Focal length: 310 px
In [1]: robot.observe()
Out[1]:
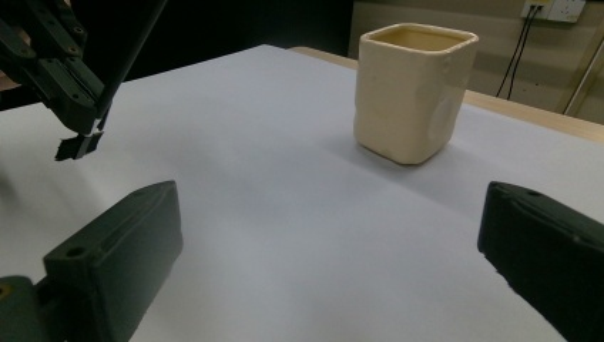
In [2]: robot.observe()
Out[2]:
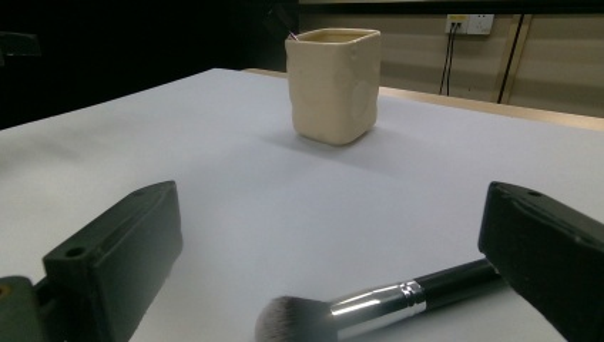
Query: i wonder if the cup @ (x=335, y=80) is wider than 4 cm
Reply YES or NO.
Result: YES.
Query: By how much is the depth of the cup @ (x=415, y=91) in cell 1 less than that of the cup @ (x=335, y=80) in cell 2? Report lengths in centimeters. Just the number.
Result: 4.9
